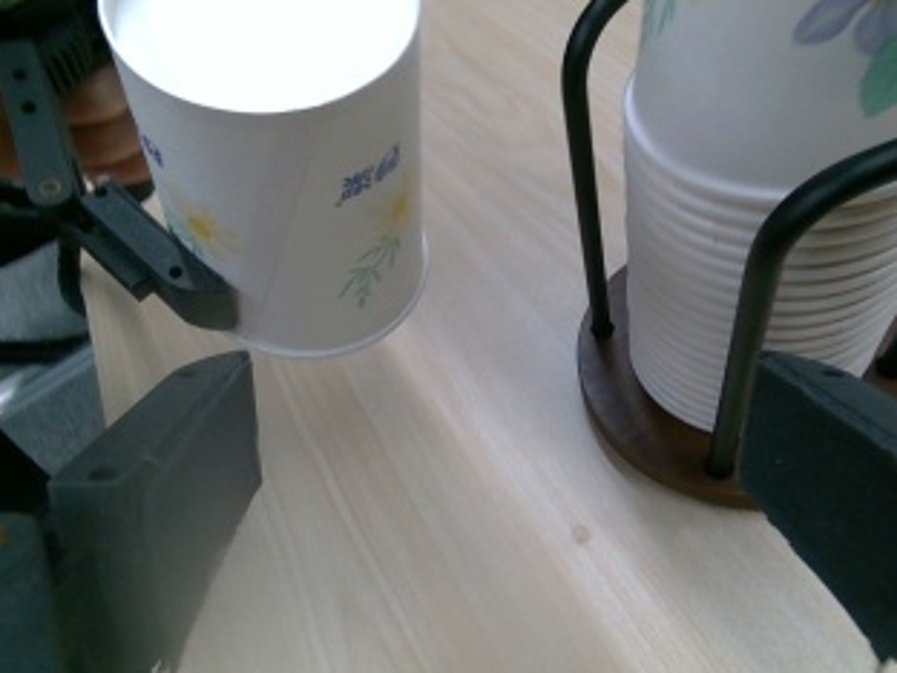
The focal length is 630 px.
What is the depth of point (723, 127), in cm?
11.8
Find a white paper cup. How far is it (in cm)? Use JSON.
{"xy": [271, 84], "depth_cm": 10.4}
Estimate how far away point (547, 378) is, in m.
0.240
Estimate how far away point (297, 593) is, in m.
0.219
